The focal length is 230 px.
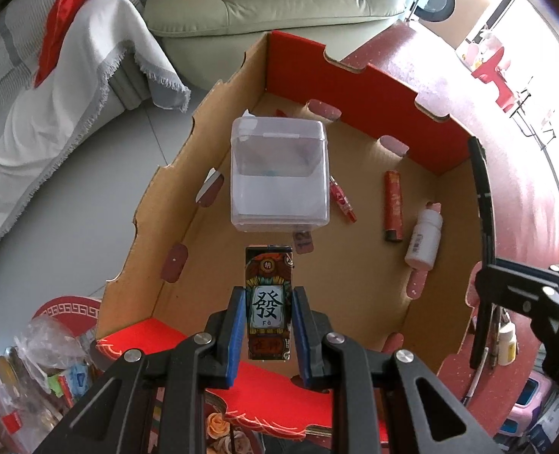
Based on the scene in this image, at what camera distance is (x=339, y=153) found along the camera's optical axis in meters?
0.23

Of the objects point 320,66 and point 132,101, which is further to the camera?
point 132,101

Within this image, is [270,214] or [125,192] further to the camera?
[125,192]

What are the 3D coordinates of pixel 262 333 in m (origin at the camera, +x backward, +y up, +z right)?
(-0.109, -0.053, -0.008)

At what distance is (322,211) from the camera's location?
0.15m

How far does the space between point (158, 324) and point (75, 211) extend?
2.961 feet

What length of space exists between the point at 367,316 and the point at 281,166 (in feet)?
0.51

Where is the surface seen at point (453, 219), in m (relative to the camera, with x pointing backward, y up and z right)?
(-0.188, 0.009, 0.175)

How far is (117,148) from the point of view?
75.0 centimetres

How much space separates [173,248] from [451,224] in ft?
0.87

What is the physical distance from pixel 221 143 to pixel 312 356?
0.18 metres

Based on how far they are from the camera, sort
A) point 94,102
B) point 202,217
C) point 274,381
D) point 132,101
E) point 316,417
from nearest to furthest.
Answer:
point 316,417 → point 274,381 → point 202,217 → point 94,102 → point 132,101

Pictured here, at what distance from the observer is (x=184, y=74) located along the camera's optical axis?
1.907 feet

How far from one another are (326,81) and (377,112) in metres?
0.06

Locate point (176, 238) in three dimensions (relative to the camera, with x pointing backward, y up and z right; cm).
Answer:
(-18.5, -0.9, -8.7)

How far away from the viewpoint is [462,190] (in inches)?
7.27

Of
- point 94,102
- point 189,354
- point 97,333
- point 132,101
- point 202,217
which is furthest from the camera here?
point 132,101

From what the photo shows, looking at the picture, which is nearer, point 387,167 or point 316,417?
point 316,417

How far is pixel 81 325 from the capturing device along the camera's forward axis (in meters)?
0.33

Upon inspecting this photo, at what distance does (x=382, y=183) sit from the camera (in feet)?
0.74

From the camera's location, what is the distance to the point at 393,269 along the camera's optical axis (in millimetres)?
209

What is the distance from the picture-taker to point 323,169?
15.5 cm

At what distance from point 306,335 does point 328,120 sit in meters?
0.23
